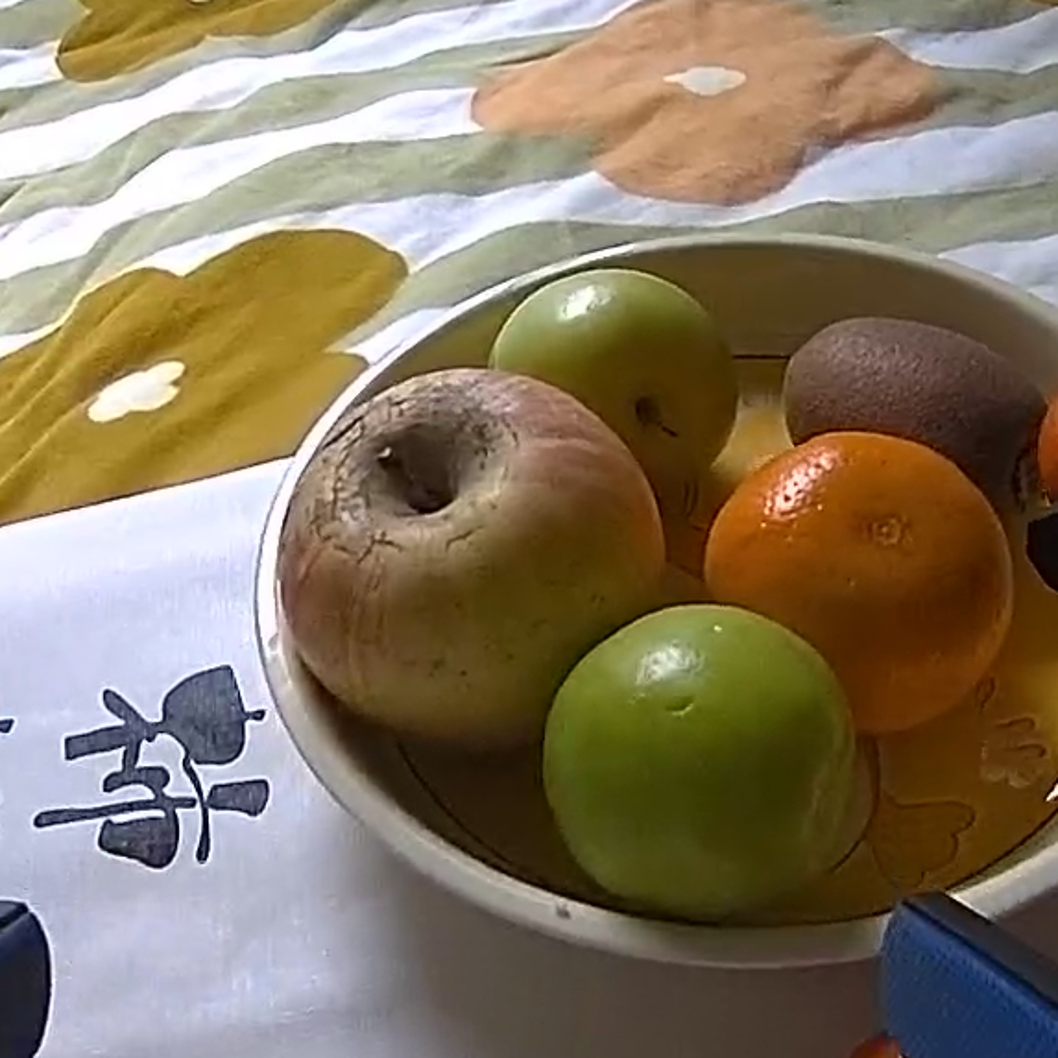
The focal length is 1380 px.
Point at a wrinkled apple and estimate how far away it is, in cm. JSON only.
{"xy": [469, 534], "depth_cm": 23.5}
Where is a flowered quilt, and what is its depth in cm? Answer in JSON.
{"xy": [71, 235], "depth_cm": 84.7}
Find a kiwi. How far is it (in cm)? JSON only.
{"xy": [890, 377], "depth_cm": 28.3}
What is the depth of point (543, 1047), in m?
0.24
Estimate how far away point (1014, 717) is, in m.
0.26
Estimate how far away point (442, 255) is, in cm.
73.2
